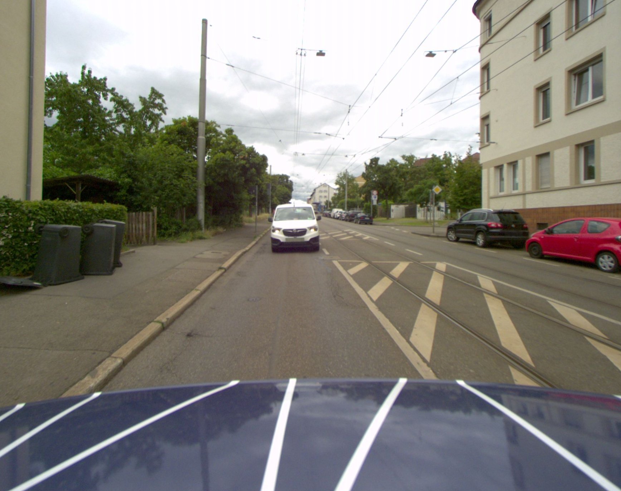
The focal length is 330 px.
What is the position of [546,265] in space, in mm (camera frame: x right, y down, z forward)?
(7572, 576, 11089)

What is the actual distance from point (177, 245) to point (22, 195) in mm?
5144

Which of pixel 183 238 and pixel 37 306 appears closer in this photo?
pixel 37 306

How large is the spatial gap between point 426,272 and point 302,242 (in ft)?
14.5

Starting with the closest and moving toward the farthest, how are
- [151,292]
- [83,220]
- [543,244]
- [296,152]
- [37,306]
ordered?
[37,306] < [151,292] < [83,220] < [543,244] < [296,152]

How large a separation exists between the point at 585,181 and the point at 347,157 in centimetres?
3111

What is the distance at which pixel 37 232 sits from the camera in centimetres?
570

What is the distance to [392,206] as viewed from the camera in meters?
56.3

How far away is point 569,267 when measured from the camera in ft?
35.2

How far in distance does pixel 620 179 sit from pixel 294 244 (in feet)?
39.8

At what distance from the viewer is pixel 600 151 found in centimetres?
1307

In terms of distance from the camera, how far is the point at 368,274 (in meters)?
8.79

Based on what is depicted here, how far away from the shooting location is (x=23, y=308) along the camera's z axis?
480 centimetres

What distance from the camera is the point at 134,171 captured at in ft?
45.1

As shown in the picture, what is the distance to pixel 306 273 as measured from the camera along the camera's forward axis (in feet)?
29.3

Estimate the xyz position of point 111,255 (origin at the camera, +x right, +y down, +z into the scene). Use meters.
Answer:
(-4.26, 0.21, 6.77)

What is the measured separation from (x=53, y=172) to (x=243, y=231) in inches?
420

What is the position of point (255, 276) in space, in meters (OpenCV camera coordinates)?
(-1.44, 0.75, 8.32)

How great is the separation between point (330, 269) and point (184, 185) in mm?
8414

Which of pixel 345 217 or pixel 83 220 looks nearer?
pixel 83 220

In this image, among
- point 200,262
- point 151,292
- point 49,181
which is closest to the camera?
point 151,292

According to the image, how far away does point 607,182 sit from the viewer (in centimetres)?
1288

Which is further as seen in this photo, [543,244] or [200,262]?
[543,244]
